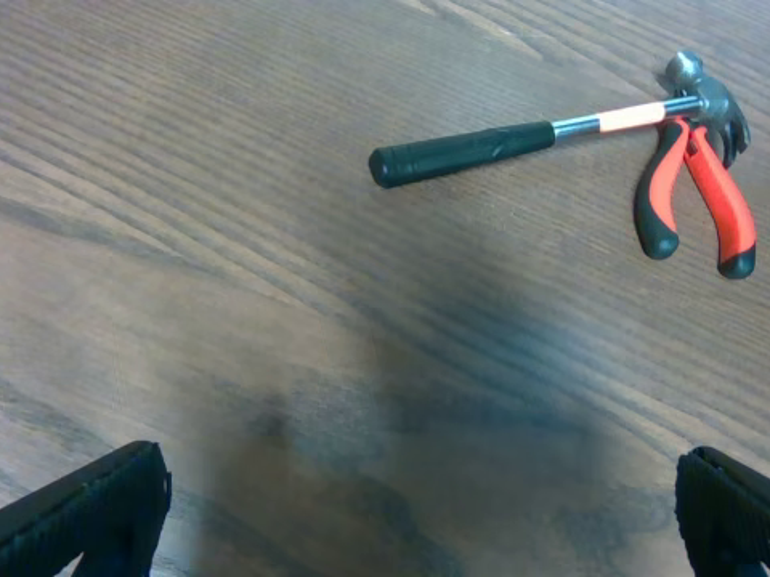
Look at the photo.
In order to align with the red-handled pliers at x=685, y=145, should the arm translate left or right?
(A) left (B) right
B

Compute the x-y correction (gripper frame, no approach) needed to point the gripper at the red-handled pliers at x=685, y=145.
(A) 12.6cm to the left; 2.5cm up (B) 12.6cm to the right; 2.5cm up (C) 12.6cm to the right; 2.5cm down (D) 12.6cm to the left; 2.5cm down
B

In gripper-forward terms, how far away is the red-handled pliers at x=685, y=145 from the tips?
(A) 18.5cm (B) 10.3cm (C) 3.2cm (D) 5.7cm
A

